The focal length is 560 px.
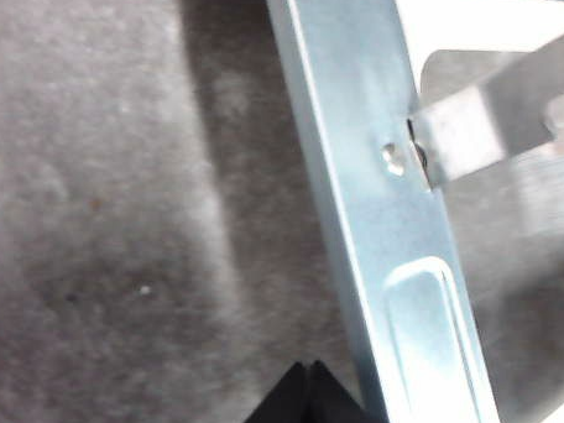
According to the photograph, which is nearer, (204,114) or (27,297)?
(27,297)

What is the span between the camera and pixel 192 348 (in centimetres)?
13.0

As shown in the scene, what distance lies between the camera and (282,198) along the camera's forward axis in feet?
0.498

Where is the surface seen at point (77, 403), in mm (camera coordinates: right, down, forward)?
(-41, 39, 114)

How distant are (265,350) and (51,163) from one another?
66 mm

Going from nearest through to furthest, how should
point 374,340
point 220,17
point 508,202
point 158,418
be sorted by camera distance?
point 374,340, point 158,418, point 220,17, point 508,202

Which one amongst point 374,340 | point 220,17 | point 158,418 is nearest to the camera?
point 374,340

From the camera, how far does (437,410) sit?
108mm

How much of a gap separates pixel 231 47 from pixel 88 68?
0.127ft

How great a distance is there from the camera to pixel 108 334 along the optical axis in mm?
120

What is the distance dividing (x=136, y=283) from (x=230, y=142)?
1.71 inches

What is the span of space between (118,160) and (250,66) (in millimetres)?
46

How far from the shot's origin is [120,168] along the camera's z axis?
0.127 meters

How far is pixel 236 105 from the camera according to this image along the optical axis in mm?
148

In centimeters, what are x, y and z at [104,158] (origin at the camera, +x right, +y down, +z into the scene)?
(-3.8, -1.1, 12.5)

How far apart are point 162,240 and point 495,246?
122 mm

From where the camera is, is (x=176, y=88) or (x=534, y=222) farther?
(x=534, y=222)

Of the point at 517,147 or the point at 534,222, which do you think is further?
the point at 534,222

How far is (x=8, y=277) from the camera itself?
11.1cm

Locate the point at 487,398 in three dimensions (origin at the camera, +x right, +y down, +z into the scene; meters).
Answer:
(0.049, 0.044, 0.129)

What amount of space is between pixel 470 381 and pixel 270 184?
70 millimetres

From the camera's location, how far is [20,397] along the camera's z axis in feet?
0.356

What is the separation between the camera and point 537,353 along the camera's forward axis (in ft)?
0.632
